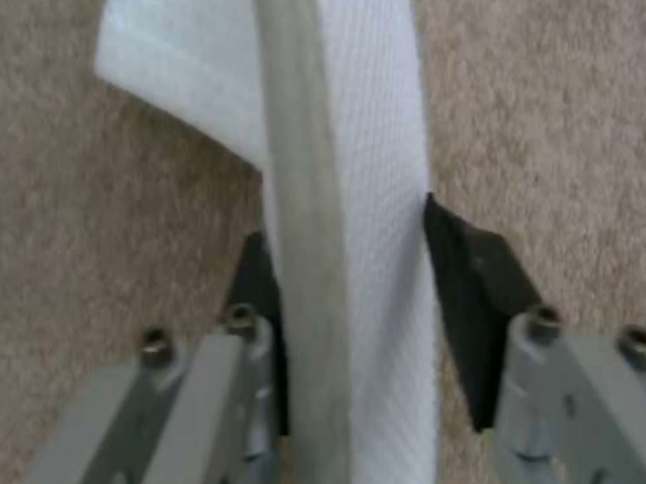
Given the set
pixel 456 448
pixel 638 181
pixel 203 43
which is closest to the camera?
pixel 203 43

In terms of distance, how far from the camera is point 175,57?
0.383 ft

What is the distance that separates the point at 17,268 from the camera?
0.370ft

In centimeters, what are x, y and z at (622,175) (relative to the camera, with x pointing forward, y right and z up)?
(21.3, 15.4, 2.6)

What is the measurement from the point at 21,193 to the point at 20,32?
0.033m

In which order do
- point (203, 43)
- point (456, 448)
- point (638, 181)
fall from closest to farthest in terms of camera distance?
point (203, 43) → point (456, 448) → point (638, 181)

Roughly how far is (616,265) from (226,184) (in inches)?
7.58

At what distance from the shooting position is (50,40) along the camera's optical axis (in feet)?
0.389

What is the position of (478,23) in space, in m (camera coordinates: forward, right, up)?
(0.179, 0.067, 0.071)

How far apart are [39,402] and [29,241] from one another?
0.106 ft

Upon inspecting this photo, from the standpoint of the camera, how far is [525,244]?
184 mm

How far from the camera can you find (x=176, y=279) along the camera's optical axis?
0.419ft

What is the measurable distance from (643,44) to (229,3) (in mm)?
231

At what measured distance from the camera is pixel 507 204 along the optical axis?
0.181m

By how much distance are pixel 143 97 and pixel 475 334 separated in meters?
0.103

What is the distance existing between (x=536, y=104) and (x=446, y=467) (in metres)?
0.127

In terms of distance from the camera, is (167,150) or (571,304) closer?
(167,150)

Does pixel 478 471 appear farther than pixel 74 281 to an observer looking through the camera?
Yes

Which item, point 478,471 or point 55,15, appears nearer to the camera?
point 55,15

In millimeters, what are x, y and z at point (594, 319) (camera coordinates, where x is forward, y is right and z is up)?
(199, 130, -28)

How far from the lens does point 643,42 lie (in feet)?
0.739

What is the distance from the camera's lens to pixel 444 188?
168 mm

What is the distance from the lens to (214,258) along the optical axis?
0.132m
